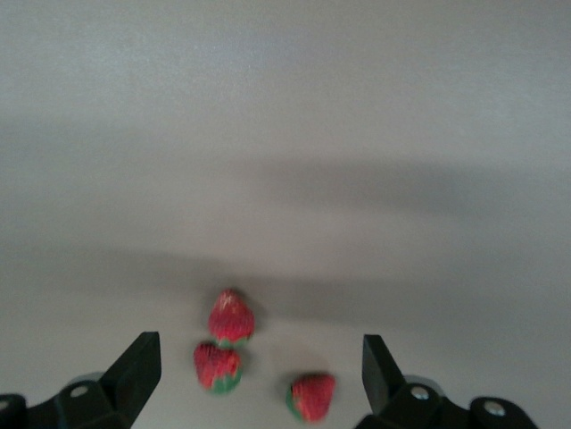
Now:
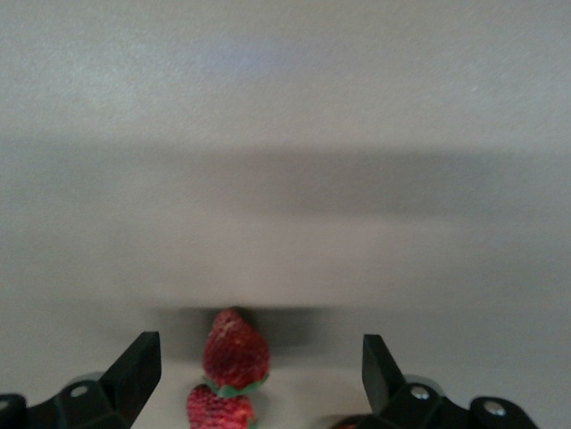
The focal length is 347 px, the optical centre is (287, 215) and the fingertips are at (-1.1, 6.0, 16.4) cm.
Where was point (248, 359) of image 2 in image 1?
[240, 324]
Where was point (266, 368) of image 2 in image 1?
[251, 330]
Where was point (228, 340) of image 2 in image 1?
[227, 309]
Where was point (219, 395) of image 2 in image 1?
[218, 346]
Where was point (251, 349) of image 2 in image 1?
[242, 317]
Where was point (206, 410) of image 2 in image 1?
[208, 357]
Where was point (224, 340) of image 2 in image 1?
[224, 309]
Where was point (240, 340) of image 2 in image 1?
[235, 310]
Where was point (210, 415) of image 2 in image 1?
[210, 359]
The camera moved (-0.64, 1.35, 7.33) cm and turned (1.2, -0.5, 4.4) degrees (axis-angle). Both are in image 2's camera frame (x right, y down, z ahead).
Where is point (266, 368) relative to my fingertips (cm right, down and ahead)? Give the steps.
Same point in image 1: (251, 330)
Lens distortion: small
Corrected for the turn = (251, 330) rotated by (-1.2, 0.5, -4.4) degrees = (263, 340)
Shift in y = 340 - 368 = -28 px
Pixels from centre = 340 - 215 = 125 px
Depth = (focal length × move down - pixels from centre × move ahead) / shift = (347 × 1.35 - 125 × 7.33) / (-28) = (468.45 - 916.25) / (-28) = -447.8 / (-28) = 16.0 cm
Right of the camera = (x - centre x) × depth / focal length = (266 - 287) × 16.0 / 347 = -1.0 cm
Down from the camera = (y - centre y) × depth / focal length = (368 - 215) × 16.0 / 347 = 7.1 cm
Offset = (right, down, depth) - fingertips = (-1.0, 7.1, 16.0) - (-1.1, 6.0, 16.4) = (0.1, 1.1, -0.4) cm
Between the fingers? maybe
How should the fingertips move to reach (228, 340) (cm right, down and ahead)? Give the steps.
Same point in image 1: (227, 309)
Lens distortion: small
Corrected for the turn = (227, 309) rotated by (-1.2, 0.5, -4.4) degrees = (237, 321)
Shift in y = 321 - 340 = -19 px
Pixels from centre = 321 - 215 = 106 px
Depth = (focal length × move down - pixels from centre × move ahead) / shift = (347 × 1.35 - 106 × 7.33) / (-19) = (468.45 - 776.98) / (-19) = -308.53 / (-19) = 16.2 cm
Right of the camera = (x - centre x) × depth / focal length = (228 - 287) × 16.2 / 347 = -2.8 cm
Down from the camera = (y - centre y) × depth / focal length = (340 - 215) × 16.2 / 347 = 5.8 cm
Offset = (right, down, depth) - fingertips = (-2.8, 5.8, 16.2) - (-1.1, 6.0, 16.4) = (-1.7, -0.2, -0.2) cm
Between the fingers? yes
